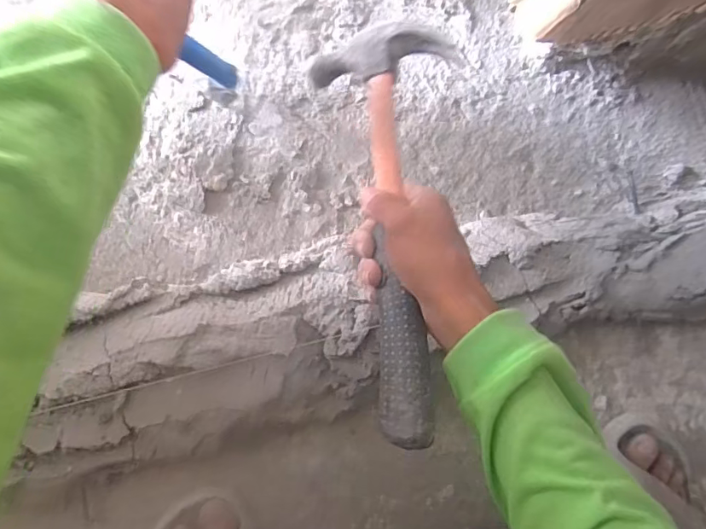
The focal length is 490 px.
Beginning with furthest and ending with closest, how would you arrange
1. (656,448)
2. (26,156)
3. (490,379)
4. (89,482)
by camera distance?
(656,448) > (89,482) > (490,379) > (26,156)

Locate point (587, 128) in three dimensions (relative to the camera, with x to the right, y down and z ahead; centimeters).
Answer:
(24.9, -14.5, 52.5)

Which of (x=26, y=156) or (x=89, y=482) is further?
(x=89, y=482)

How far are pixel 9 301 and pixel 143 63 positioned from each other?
0.459ft

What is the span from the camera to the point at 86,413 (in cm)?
42.8

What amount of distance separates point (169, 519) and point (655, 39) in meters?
0.650

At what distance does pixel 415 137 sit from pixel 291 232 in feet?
0.525

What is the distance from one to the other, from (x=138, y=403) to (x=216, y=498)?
0.111 meters

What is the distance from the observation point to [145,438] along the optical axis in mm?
440

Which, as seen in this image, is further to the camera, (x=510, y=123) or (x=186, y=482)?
(x=510, y=123)

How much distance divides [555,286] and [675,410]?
7.90 inches

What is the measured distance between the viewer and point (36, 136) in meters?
0.213

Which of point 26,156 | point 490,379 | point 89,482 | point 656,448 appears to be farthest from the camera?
point 656,448

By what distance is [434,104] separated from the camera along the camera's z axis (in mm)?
508

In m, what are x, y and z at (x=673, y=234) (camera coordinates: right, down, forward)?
(0.313, -0.030, 0.483)

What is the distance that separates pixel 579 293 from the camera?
48.3 cm

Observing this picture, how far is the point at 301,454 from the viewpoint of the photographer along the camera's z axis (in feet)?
1.550

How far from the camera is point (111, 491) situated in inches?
17.82

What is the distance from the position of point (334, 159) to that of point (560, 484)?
345mm

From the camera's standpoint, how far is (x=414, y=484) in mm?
489

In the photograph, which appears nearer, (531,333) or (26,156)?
(26,156)

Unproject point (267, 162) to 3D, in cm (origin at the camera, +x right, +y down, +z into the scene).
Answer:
(-8.4, -10.0, 48.5)

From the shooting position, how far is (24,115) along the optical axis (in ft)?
0.691
